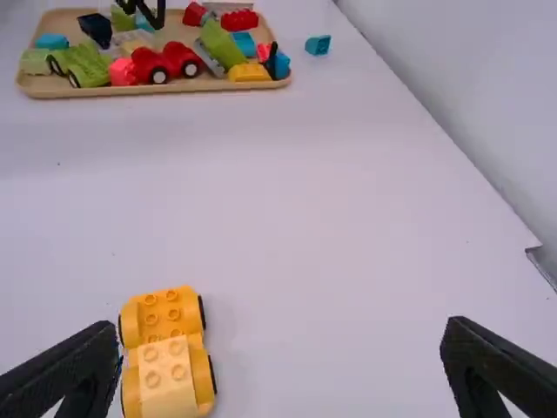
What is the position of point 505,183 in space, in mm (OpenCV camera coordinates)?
(289, -38, 433)

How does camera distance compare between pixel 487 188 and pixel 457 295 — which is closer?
pixel 457 295

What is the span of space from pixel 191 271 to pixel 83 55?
372 mm

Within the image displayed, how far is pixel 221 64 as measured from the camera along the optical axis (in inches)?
19.85

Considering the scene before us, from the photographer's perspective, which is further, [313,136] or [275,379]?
[313,136]

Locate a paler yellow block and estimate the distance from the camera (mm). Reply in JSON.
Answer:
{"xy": [166, 370], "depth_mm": 216}

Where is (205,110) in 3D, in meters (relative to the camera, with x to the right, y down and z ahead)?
(-0.100, -0.140, 0.462)

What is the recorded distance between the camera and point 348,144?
44.8cm

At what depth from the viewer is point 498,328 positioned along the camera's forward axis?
0.302 meters

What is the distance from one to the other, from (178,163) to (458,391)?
36.0 cm

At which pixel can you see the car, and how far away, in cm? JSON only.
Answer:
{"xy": [166, 306], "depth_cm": 26.2}

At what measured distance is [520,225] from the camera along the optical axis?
38.8 centimetres

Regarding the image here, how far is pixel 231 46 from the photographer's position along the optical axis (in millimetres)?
494

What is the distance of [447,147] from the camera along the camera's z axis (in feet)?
1.536

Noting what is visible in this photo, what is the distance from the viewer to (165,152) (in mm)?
400

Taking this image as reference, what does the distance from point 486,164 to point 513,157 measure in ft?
0.123

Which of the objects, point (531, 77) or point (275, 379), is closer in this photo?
point (275, 379)

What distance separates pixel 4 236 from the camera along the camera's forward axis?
1.014 feet

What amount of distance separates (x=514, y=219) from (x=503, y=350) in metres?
0.394
